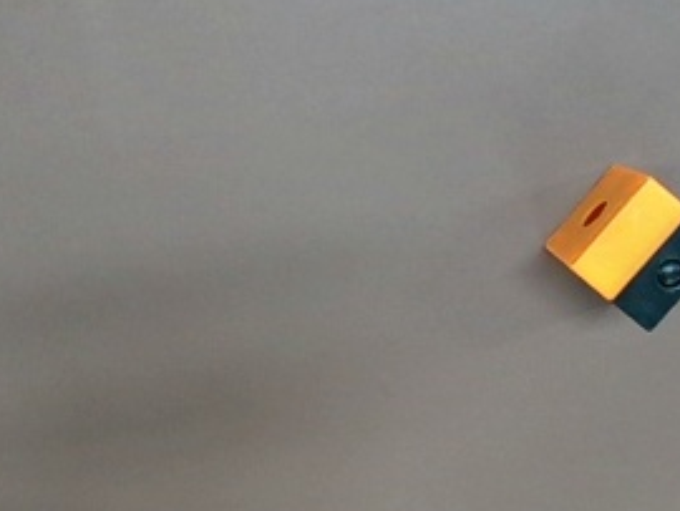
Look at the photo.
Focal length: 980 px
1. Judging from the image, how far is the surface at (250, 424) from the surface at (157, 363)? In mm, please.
77 millimetres
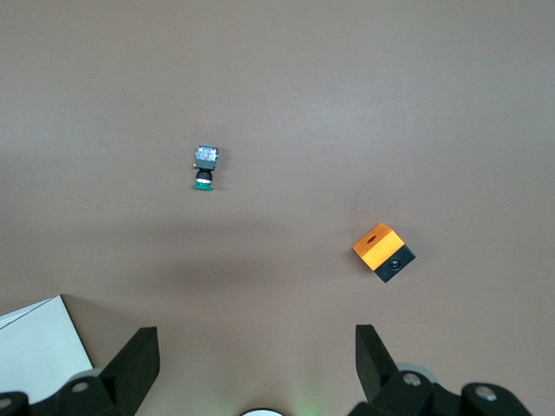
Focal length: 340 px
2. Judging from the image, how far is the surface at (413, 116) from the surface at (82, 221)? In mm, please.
656 millimetres
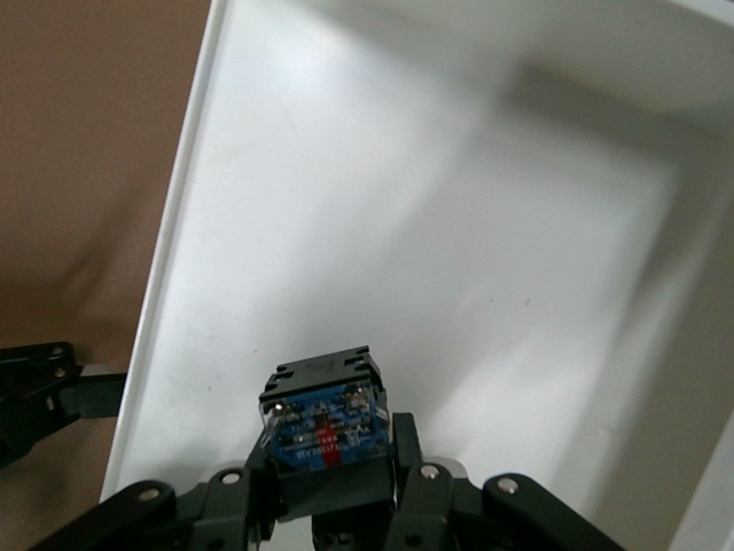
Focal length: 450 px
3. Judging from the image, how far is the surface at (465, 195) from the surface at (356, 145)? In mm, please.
56 millimetres
